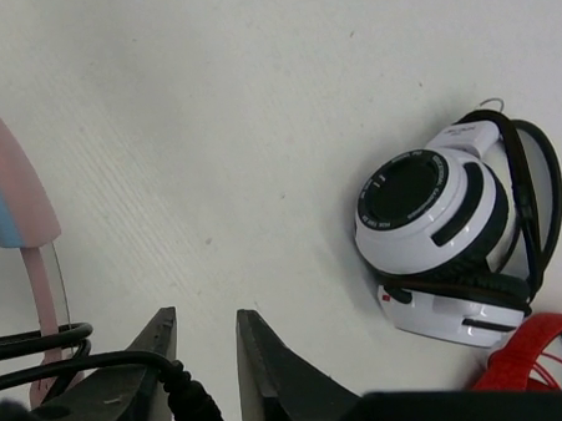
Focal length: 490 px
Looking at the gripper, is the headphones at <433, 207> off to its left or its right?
Confirmed: right.
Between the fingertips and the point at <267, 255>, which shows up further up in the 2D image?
The point at <267, 255> is further up in the 2D image.
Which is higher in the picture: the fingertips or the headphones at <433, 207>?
The headphones at <433, 207> is higher in the picture.
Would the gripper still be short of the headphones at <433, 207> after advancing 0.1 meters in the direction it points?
Yes.
